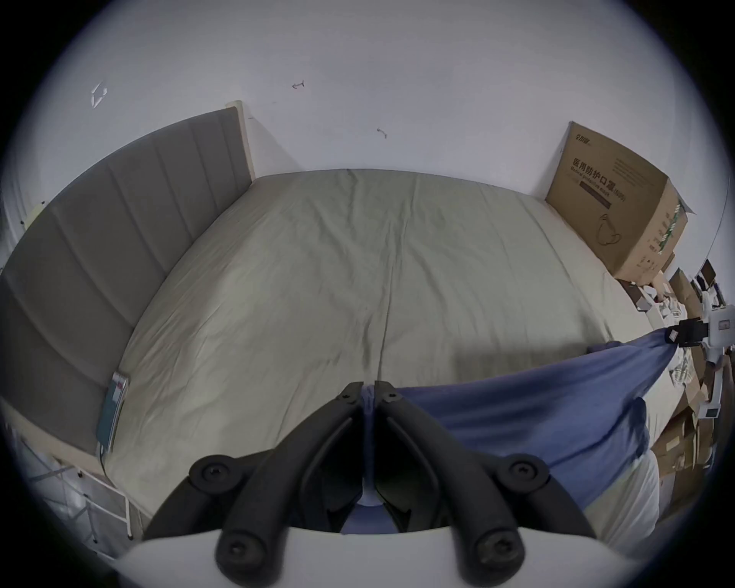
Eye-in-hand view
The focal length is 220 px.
### Which object, the spot at pixel [307, 288] or the spot at pixel [379, 207], has more distance to the camera?
The spot at pixel [379, 207].

### Work out whether the spot at pixel [487, 178] or the spot at pixel [347, 224] is the more distant one.
The spot at pixel [487, 178].

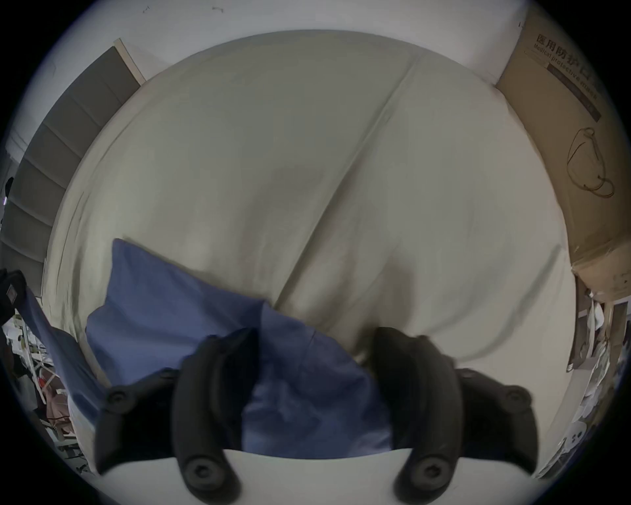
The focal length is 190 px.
### Which object, the spot at pixel [252, 142] or the spot at pixel [401, 284], has more distance to the camera?
The spot at pixel [252, 142].

### Work out whether the spot at pixel [254, 157] or the spot at pixel [357, 345] is the more distant one.
The spot at pixel [254, 157].

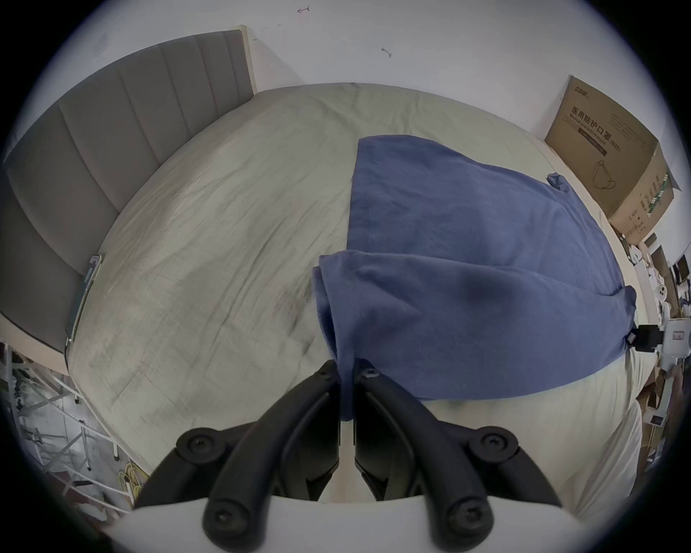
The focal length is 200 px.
### Which object, the spot at pixel [412, 356] or the spot at pixel [386, 104], has more distance to the camera?
The spot at pixel [386, 104].

### Work out whether the spot at pixel [190, 422] or the spot at pixel [418, 216] is the more distant one.
The spot at pixel [418, 216].

